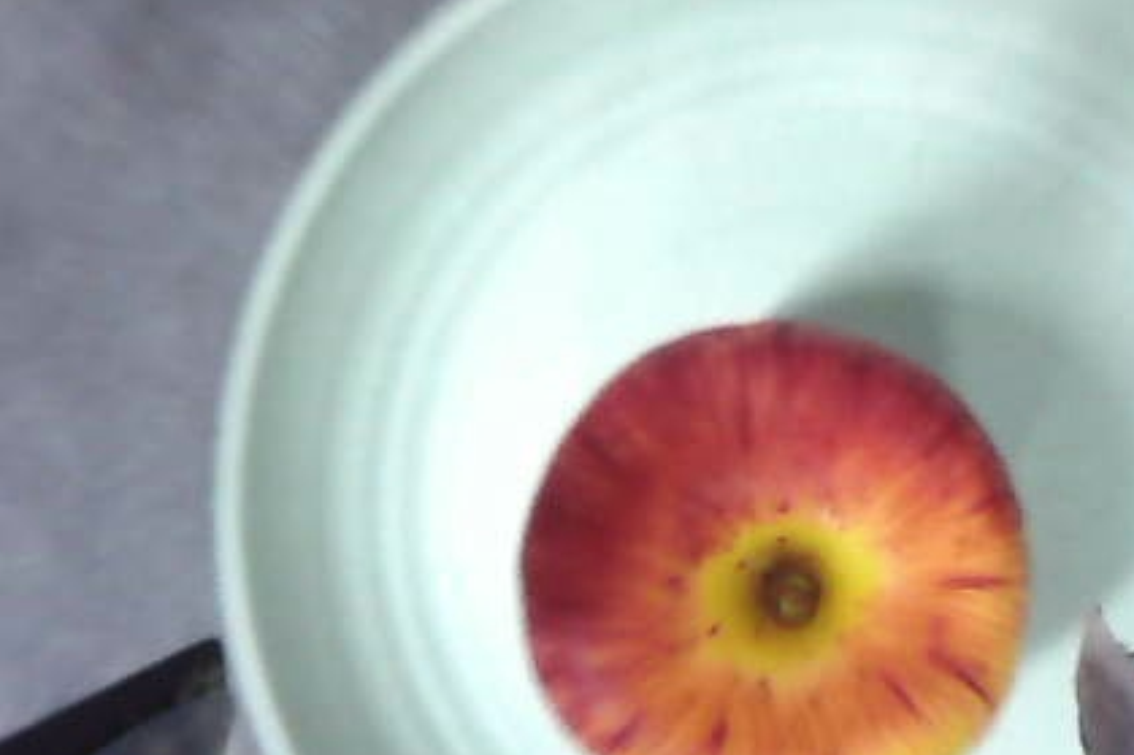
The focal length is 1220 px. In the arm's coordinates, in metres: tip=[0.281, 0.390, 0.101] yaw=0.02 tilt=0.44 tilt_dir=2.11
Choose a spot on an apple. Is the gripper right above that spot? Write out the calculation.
Apple: at (775, 580)
Going straight down, the gripper lands at: (703, 646)
Gap right in the image ≈ 0.009 m
Gap up in the image ≈ 0.009 m
Image right, in the arm's axes = (cos(yaw), sin(yaw)) = (cos(0.02), sin(0.02)) = (1.000, 0.020)
Image up, in the arm's axes = (-sin(yaw), cos(yaw)) = (-0.020, 1.000)
Move = gap right · image right + gap up · image up = 0.009 · (1.000, 0.020) + 0.009 · (-0.020, 1.000) = (0.009, 0.009) m
Goal = tip + move = (0.281, 0.390) + (0.009, 0.009) = (0.290, 0.399) m
Distance to move = √(0.009² + 0.009²) = 0.013 m
Lined up (within 0.02 m)? 0.013 < 0.02, so yes
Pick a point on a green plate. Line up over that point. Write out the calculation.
Green plate: at (461, 201)
Going straight down, the gripper lands at: (703, 646)
Gap right in the image ≈ -0.054 m
Gap up in the image ≈ 0.068 m
Image right, in the arm's axes = (cos(yaw), sin(yaw)) = (cos(0.02), sin(0.02)) = (1.000, 0.020)
Image up, in the arm's axes = (-sin(yaw), cos(yaw)) = (-0.020, 1.000)
Move = gap right · image right + gap up · image up = -0.054 · (1.000, 0.020) + 0.068 · (-0.020, 1.000) = (-0.055, 0.067) m
Goal = tip + move = (0.281, 0.390) + (-0.055, 0.067) = (0.226, 0.457) m
Distance to move = √((-0.055)² + 0.067²) = 0.087 m
Lined up already (within 0.02 m)? 0.087 ≥ 0.02, so no
